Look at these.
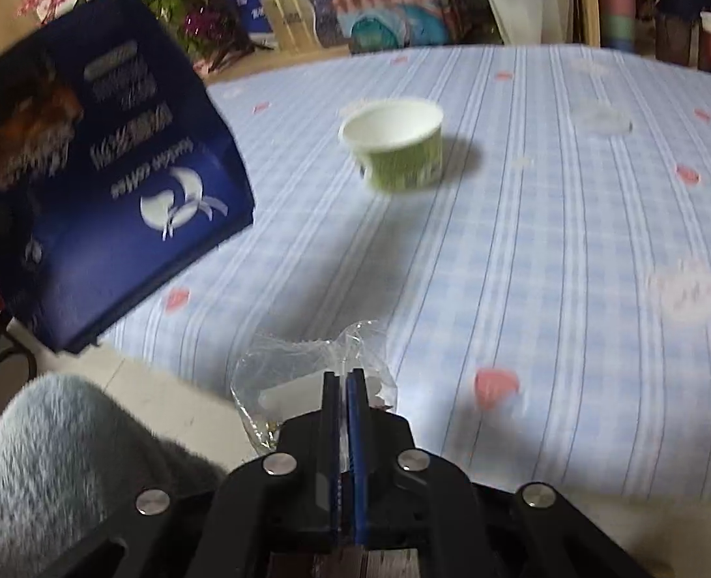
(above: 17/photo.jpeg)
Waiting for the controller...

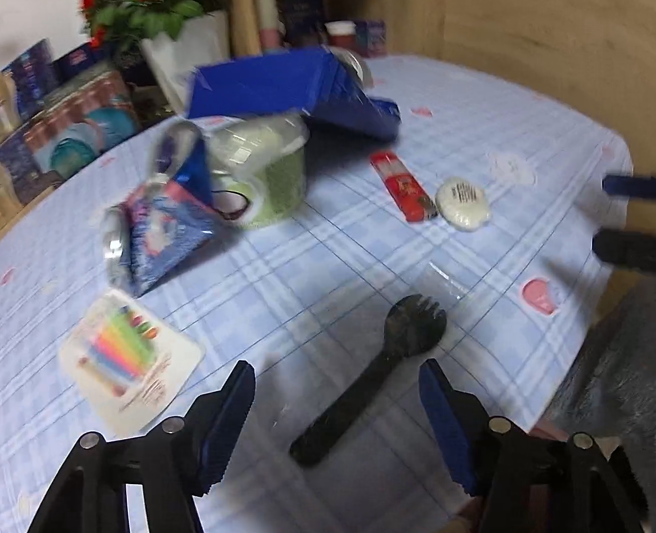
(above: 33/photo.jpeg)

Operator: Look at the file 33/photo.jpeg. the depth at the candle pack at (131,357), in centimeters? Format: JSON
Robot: {"result_cm": 14.8}
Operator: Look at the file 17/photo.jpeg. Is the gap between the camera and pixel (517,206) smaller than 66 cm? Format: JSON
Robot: {"result": true}
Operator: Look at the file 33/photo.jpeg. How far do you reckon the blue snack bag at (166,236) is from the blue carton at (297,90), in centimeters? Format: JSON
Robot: {"result_cm": 11.5}
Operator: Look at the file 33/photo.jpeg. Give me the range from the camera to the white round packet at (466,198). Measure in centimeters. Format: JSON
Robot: {"result_cm": 19.3}
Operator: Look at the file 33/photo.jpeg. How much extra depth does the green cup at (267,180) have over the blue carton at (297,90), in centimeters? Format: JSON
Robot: {"result_cm": 2.7}
